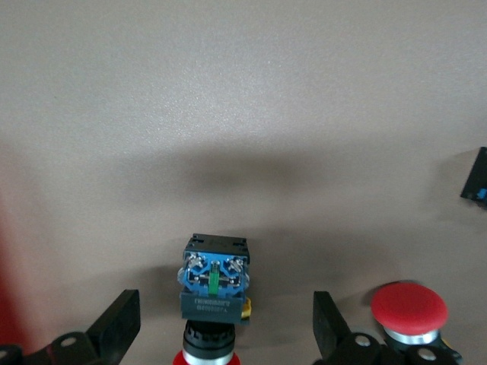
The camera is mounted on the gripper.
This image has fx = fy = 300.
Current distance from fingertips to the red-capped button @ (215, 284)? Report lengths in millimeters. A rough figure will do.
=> About 17mm from the red-capped button @ (215, 284).
